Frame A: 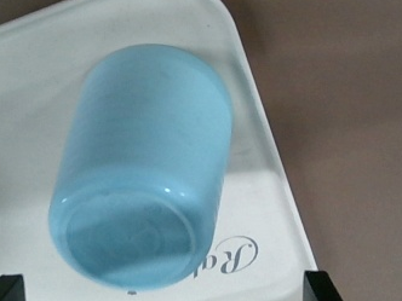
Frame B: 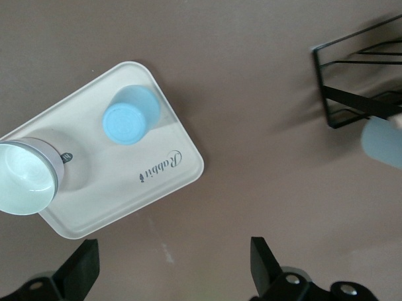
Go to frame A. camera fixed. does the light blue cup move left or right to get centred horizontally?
right

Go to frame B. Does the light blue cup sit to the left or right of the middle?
left

